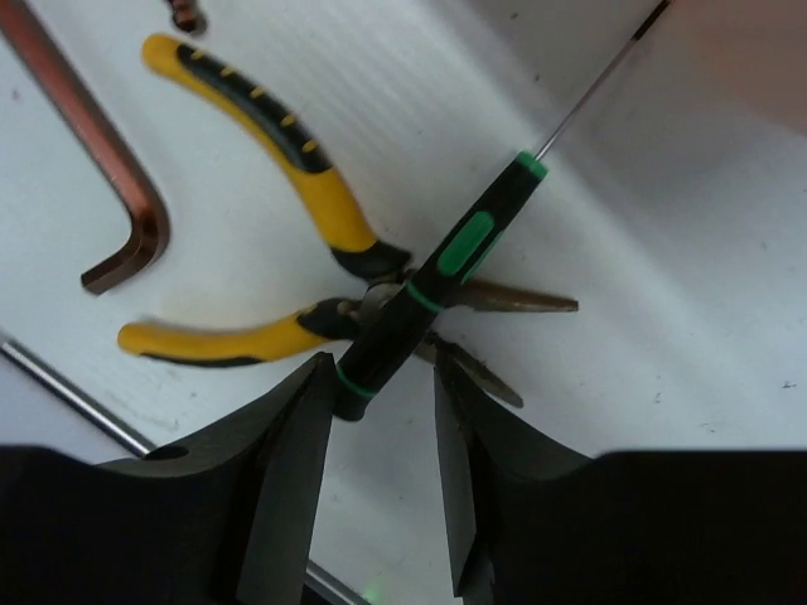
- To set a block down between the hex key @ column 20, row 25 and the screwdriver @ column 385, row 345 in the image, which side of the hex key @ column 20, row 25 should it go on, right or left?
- Right
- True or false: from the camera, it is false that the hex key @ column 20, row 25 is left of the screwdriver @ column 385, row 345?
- False
